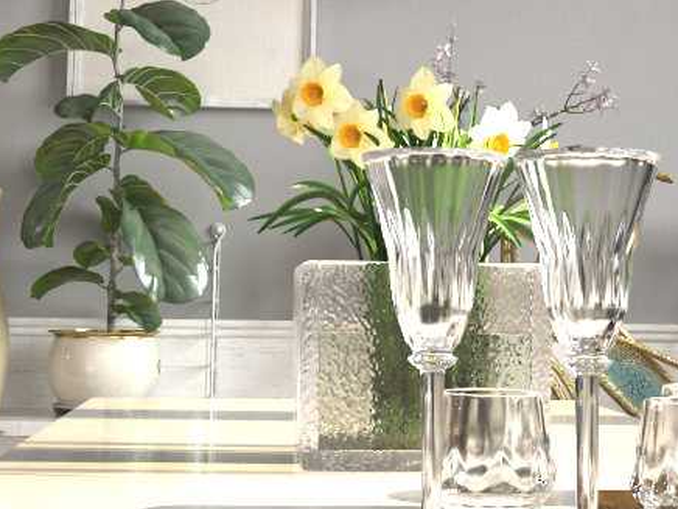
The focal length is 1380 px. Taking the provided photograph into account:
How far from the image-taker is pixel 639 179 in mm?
738

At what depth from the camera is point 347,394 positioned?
1.14 metres

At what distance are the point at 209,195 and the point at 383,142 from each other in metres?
2.12

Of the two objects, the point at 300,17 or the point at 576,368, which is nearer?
the point at 576,368

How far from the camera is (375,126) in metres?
1.15

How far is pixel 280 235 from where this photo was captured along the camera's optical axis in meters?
3.26

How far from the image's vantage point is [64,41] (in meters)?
3.04

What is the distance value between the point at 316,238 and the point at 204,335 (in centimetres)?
34

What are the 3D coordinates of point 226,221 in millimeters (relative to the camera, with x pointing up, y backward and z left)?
(78, -3250, 264)

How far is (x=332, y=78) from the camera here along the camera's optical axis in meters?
1.14

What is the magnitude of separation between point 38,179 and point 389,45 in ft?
2.91

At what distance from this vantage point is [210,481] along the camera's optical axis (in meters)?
1.10

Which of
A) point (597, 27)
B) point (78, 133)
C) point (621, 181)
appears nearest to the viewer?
point (621, 181)

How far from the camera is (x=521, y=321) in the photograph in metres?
1.15

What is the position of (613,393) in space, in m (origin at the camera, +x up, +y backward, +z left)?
(-0.31, -3.09, -0.61)

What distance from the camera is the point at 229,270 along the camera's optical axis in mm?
3246

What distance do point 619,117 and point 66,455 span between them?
231 cm

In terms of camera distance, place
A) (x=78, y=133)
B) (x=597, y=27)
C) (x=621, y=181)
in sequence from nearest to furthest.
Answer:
(x=621, y=181)
(x=78, y=133)
(x=597, y=27)

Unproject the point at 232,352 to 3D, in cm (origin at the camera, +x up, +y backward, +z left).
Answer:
(-23, -324, 25)

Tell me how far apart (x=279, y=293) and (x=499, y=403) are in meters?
2.36

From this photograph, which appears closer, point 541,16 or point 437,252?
point 437,252

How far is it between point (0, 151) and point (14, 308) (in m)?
0.37

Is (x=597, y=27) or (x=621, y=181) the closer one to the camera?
(x=621, y=181)
